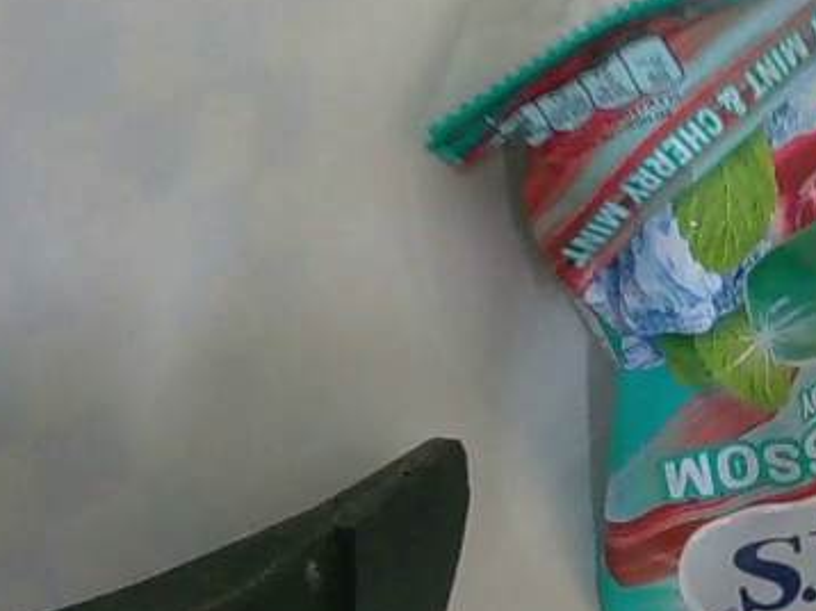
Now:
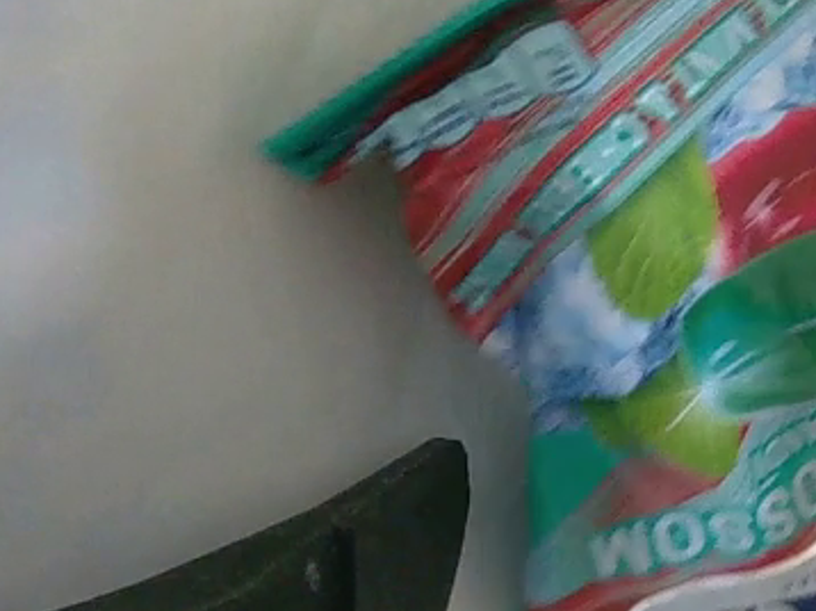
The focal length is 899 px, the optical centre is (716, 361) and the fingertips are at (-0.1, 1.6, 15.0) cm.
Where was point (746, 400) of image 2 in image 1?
[796, 349]
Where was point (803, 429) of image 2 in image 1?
out of view
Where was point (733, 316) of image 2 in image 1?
[787, 275]
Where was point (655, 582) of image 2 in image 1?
[717, 507]
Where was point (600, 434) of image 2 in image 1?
[677, 370]
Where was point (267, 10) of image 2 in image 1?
[423, 31]
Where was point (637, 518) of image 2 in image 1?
[704, 447]
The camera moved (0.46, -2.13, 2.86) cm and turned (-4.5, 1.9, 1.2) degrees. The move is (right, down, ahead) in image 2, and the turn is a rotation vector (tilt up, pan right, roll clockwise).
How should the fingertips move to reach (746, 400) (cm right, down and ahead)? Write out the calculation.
Match in image 1: (796, 349)
Lens distortion: small
Corrected for the turn = (796, 349) rotated by (4.5, -1.9, -1.2) degrees = (765, 277)
Disparity in y = 277 - 400 = -123 px
Pixels from centre = 277 - 361 = -84 px
Depth = (focal length × move down - pixels from centre × move ahead) / disparity = (899 × (-2.13) - (-84) × 2.86) / (-123) = (-1914.87 - (-240.24)) / (-123) = -1674.63 / (-123) = 13.6 cm
Right of the camera = (x - centre x) × depth / focal length = (746 - 716) × 13.6 / 899 = 0.5 cm
Down from the camera = (y - centre y) × depth / focal length = (400 - 361) × 13.6 / 899 = 0.6 cm
From the fingertips = (right, down, depth) - fingertips = (0.5, 0.6, 13.6) - (-0.1, 1.6, 15.0) = (0.6, -1.0, -1.4) cm
Between the fingers? maybe
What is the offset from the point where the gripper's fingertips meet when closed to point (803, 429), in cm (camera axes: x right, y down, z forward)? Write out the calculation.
Match in image 1: out of view, so can't triangulate
Depth by eye ≈ 14.1 cm
Right of the camera = (x - centre x) × depth / focal length = (803 - 716) × 14.1 / 899 = 1.4 cm
Down from the camera = (y - centre y) × depth / focal length = (429 - 361) × 14.1 / 899 = 1.1 cm
From the fingertips = (right, down, depth) - fingertips = (1.4, 1.1, 14.1) - (-0.1, 1.6, 15.0) = (1.5, -0.5, -0.9) cm
Between the fingers? yes
